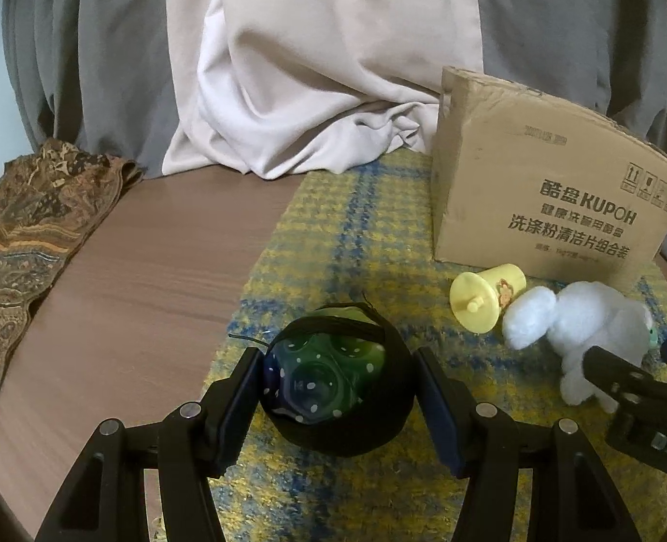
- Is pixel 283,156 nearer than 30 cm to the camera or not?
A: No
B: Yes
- A
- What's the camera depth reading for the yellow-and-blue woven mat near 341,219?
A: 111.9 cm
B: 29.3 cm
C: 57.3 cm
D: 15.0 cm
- B
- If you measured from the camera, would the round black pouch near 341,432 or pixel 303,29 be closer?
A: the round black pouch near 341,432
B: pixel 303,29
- A
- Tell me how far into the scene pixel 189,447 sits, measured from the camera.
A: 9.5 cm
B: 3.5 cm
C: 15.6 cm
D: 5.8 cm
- D
